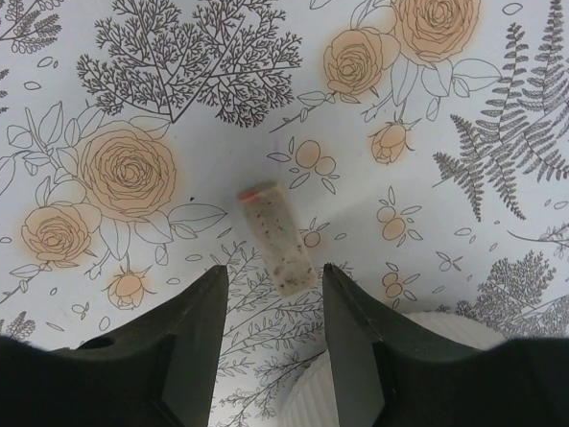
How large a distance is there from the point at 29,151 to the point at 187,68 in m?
0.070

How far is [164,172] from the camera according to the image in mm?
159

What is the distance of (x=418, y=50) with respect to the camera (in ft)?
0.540

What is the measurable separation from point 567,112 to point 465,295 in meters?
0.108

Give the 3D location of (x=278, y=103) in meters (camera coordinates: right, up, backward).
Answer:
(-0.002, 0.046, -0.160)

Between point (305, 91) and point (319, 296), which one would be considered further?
point (319, 296)

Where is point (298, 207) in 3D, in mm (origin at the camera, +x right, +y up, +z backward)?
(7, 3, -177)

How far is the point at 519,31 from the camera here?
17.1 cm

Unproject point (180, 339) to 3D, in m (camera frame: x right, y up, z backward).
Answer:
(-0.022, -0.027, -0.079)

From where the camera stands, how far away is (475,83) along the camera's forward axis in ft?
0.575

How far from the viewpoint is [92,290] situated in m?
0.170

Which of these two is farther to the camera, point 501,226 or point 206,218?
point 501,226

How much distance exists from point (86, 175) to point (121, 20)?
0.200 ft

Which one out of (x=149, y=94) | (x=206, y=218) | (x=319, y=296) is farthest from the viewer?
(x=319, y=296)

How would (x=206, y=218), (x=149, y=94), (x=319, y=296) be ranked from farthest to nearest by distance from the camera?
(x=319, y=296) > (x=206, y=218) > (x=149, y=94)

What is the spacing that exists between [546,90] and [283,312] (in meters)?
0.169

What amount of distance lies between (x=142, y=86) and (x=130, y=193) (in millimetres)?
44

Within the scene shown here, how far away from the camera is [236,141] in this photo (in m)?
0.161

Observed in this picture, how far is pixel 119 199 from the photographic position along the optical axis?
0.522 ft

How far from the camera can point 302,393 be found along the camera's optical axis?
7.03 inches

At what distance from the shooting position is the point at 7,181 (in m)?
0.148

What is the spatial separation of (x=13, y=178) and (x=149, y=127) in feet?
0.189

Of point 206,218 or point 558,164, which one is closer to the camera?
point 206,218
